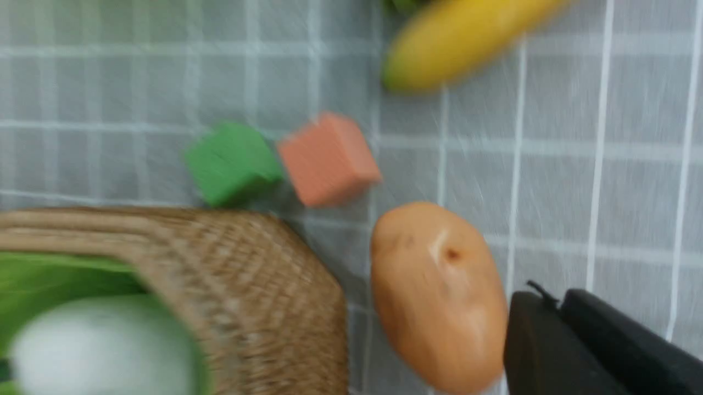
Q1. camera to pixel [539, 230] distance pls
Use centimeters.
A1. 27.0 cm

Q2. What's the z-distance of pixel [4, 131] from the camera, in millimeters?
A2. 381 mm

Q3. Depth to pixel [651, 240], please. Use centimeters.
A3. 25.4 cm

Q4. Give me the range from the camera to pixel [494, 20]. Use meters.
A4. 0.231 m

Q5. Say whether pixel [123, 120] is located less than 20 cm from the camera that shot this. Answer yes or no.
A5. no

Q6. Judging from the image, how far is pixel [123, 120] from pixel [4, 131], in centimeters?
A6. 11.3 cm

